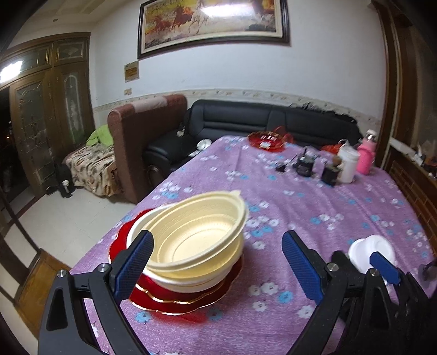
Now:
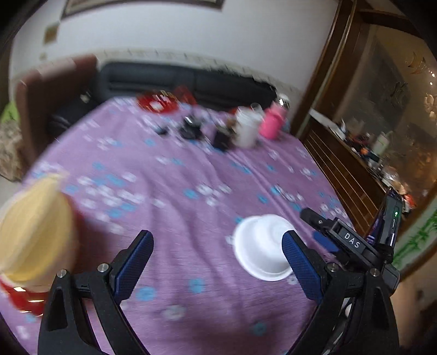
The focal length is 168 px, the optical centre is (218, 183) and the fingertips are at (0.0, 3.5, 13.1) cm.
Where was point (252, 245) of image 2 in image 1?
[364, 260]
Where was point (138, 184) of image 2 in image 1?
[272, 211]
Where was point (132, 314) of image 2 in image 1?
[271, 314]
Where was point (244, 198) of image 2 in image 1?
[353, 225]
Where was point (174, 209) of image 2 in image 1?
[305, 232]
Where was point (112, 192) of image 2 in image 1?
[253, 217]
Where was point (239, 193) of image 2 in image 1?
[349, 221]
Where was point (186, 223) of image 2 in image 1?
[316, 242]
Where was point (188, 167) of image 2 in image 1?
[310, 200]
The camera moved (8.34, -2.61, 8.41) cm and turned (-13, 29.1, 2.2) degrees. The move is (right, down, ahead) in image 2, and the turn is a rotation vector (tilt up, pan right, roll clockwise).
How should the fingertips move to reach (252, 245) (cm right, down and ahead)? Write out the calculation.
Same point in image 1: (364, 260)
Lens distortion: too large to triangulate
Estimated depth ≈ 25.8 cm
Right of the camera ≈ 5.6 cm
Down from the camera ≈ 10.1 cm
From the fingertips = (right, down, depth) − fingertips = (5.6, 10.1, 25.8) − (0.0, 3.5, 13.1) = (5.6, 6.6, 12.7) cm
Is that point where the fingertips would close? no
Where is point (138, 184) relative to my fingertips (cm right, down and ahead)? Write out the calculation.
Same point in image 1: (272, 211)
Lens distortion: too large to triangulate
Estimated depth ≈ 29.4 cm
Right of the camera ≈ -15.3 cm
Down from the camera ≈ 0.1 cm
From the fingertips = (right, down, depth) − fingertips = (-15.3, 0.1, 29.4) − (0.0, 3.5, 13.1) = (-15.3, -3.4, 16.3) cm
Is that point where the fingertips would close? no
